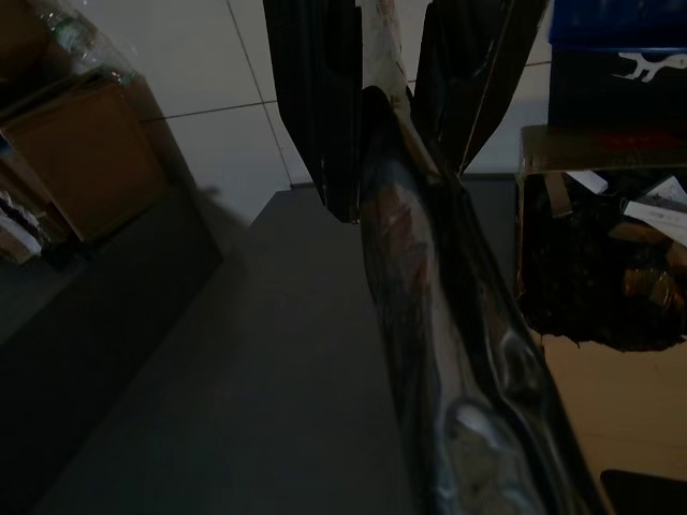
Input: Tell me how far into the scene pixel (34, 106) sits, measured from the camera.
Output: 80.3 centimetres
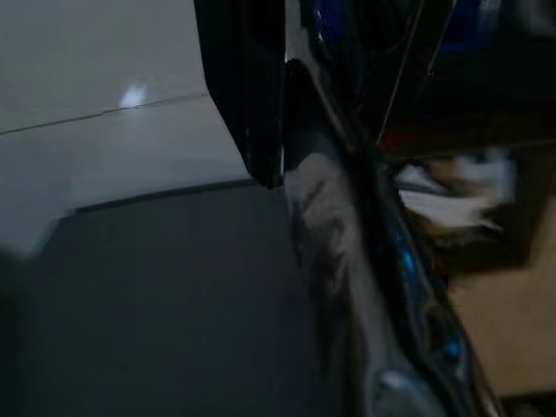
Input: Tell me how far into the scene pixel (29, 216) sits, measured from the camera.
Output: 86.6 centimetres
